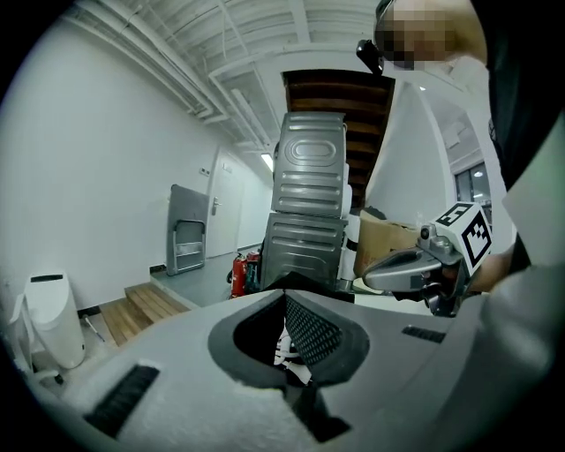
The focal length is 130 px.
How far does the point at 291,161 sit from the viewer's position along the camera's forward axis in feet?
2.910

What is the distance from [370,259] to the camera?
0.714 metres

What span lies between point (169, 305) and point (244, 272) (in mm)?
842

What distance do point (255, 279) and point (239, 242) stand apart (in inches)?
80.53

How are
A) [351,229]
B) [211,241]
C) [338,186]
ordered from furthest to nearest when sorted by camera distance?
[211,241] → [351,229] → [338,186]

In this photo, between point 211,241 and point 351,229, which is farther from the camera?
point 211,241

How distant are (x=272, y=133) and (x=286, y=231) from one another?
7.594 ft

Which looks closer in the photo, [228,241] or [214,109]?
[214,109]

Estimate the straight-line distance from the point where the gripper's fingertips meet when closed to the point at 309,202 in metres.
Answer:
0.788

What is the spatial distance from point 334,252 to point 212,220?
2.213 metres

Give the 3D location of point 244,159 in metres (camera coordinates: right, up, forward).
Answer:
(-0.943, 1.618, 3.026)

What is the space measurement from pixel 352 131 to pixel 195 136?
2.279m

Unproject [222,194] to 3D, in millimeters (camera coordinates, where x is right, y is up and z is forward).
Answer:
(-1195, 598, 2473)

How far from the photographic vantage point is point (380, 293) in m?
0.431

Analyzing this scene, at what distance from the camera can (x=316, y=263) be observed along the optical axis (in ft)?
2.736

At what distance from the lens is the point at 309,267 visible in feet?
2.763

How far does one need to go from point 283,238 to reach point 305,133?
31.06 inches

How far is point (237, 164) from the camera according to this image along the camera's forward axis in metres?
2.802

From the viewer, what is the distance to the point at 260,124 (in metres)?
1.864

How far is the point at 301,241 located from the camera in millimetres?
861

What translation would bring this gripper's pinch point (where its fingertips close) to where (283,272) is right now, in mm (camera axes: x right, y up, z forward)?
(2, -270, 761)

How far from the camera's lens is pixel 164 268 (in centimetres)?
137.8

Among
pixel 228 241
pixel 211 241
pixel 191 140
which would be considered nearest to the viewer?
pixel 191 140

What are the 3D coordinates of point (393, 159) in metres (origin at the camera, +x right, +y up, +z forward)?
(1.488, 0.880, 1.372)

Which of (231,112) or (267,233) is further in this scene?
(231,112)

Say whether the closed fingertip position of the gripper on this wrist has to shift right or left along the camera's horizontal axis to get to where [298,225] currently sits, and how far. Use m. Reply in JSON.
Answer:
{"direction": "right", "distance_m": 0.100}

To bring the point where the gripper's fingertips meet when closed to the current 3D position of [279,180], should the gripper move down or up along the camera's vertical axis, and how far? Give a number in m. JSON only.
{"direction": "up", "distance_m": 0.364}
